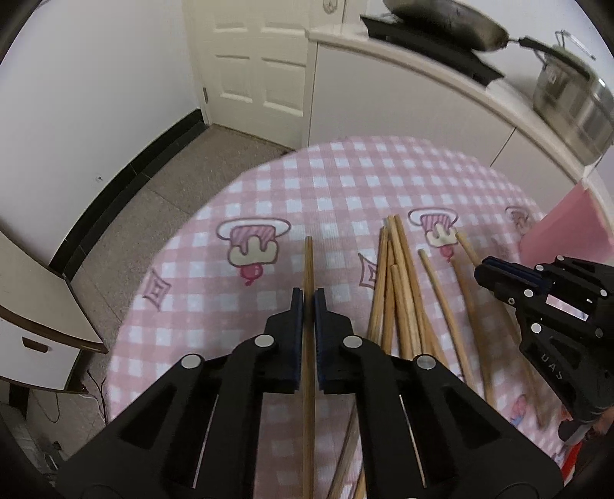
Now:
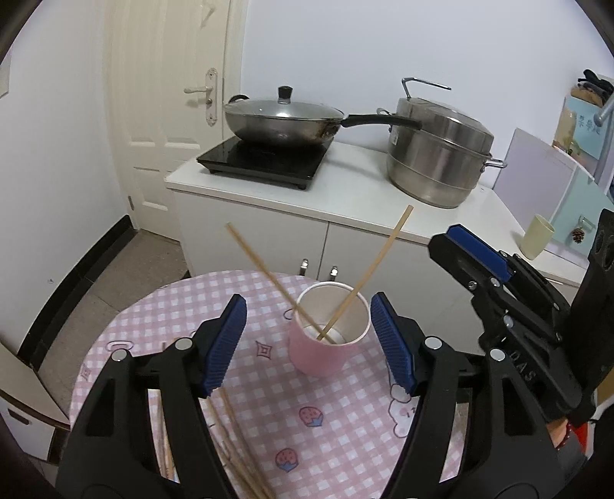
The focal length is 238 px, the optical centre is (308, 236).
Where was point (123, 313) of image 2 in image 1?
[256, 168]
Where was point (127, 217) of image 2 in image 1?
[198, 111]
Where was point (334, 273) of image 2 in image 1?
hidden
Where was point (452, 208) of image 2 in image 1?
[584, 164]
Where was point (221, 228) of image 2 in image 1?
[379, 99]
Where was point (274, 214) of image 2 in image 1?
[460, 97]
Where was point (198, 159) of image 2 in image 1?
[360, 17]
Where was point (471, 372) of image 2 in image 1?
on the gripper
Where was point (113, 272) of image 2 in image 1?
[177, 166]
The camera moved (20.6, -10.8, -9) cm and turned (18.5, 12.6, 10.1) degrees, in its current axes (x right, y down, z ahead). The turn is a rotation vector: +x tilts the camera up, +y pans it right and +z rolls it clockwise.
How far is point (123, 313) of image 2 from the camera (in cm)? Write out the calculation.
In image 1: (256, 168)
Lens distortion: too large to triangulate
Estimated depth ≈ 28.5 cm
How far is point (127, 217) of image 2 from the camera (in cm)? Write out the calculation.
In image 1: (198, 111)
Lens distortion: too large to triangulate
Estimated depth ≈ 134.9 cm
